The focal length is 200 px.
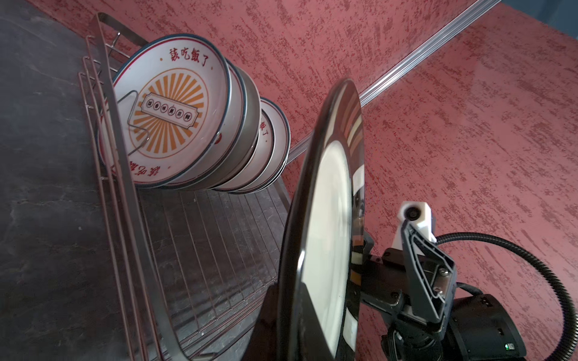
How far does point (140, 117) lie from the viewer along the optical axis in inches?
11.17

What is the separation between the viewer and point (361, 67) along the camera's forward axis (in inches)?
27.58

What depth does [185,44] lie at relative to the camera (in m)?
0.276

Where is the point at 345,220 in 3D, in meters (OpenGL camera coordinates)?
(0.059, -0.039, -0.206)

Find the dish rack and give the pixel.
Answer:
(206, 243)

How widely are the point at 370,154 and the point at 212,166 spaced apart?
25.90 inches

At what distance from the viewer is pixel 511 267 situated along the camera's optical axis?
514 mm

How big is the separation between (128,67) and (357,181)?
34.3 cm

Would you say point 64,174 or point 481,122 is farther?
point 481,122

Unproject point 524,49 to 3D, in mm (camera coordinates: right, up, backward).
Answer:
(714, 364, -608)

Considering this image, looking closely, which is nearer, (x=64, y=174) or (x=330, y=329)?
(x=330, y=329)

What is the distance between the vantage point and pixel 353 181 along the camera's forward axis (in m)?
0.207

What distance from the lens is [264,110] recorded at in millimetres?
403

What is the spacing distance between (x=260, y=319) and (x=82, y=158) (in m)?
0.322

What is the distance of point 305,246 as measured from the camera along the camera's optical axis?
2.65 inches

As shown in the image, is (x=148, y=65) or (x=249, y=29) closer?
(x=148, y=65)

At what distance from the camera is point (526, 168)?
21.48 inches

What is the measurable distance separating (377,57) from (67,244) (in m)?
0.853
